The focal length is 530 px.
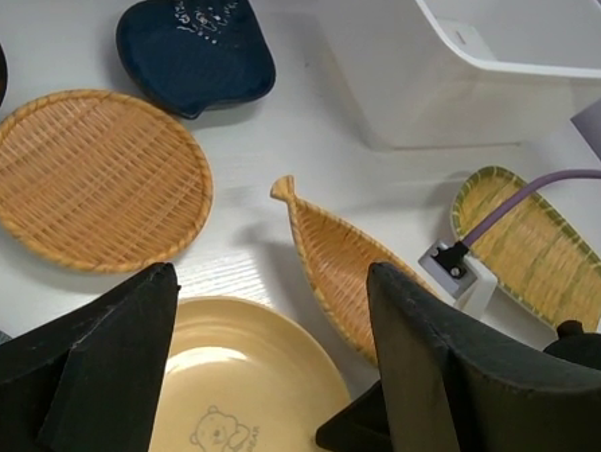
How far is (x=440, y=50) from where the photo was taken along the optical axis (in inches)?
18.05

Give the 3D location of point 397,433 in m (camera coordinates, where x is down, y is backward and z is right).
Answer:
(0.045, -0.114, 0.021)

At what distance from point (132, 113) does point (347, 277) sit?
0.242m

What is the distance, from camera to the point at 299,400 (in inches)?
16.28

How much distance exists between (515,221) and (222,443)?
424 millimetres

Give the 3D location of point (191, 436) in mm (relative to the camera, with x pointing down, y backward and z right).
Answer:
(147, -367, -76)

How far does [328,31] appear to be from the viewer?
620 mm

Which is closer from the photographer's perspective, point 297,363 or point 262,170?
point 297,363

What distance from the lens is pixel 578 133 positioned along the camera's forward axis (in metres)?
0.813

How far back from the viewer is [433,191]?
0.602 m

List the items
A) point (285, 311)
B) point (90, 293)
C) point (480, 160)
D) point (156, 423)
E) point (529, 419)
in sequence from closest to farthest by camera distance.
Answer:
point (529, 419) < point (156, 423) < point (90, 293) < point (285, 311) < point (480, 160)

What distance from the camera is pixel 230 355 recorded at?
40.8 centimetres

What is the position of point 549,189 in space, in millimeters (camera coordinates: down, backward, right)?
(-49, -701, 331)

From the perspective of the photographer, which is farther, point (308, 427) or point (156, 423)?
point (308, 427)

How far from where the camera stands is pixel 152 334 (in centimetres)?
12.4

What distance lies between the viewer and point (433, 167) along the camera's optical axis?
2.048ft

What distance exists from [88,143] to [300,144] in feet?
0.703

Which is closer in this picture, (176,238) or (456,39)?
(176,238)

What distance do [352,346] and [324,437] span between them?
0.075 m

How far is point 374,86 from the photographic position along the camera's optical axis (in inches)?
22.08

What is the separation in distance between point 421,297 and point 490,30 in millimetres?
781

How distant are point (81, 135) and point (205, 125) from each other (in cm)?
12.0

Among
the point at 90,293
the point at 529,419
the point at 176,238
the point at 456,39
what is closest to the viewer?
the point at 529,419
